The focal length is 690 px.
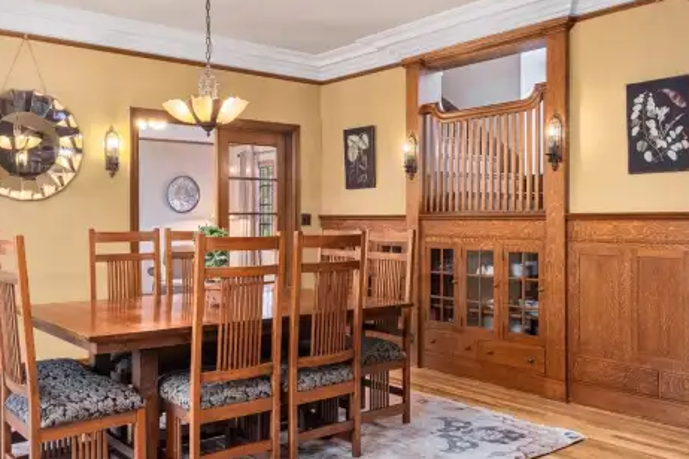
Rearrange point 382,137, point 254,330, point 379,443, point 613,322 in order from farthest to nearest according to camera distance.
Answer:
1. point 382,137
2. point 613,322
3. point 379,443
4. point 254,330

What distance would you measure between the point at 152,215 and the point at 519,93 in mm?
4684

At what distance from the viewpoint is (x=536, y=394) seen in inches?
182

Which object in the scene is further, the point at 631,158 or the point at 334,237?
the point at 631,158

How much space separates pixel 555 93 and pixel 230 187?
2.88 m

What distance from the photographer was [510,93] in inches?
274

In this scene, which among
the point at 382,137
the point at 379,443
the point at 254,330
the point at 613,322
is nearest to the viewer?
the point at 254,330

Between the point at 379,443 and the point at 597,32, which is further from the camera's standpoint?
the point at 597,32

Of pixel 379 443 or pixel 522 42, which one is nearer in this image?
pixel 379 443

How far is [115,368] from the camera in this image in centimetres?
347

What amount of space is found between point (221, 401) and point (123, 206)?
2.80 metres

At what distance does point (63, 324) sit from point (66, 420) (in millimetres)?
478

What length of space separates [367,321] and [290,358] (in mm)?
787

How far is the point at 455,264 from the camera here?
5.16 meters

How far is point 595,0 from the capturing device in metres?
4.28

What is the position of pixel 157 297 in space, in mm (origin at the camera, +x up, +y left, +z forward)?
(-372, 1026, 3761)

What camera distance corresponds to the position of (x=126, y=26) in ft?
16.8

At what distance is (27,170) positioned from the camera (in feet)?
15.7

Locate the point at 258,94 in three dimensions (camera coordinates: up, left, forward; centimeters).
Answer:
(119, 76, 603)

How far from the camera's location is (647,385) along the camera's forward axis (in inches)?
161

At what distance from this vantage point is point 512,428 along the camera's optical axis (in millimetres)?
3852

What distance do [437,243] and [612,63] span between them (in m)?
1.81

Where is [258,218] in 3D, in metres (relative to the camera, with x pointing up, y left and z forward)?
(0.10, 0.78, 6.26)
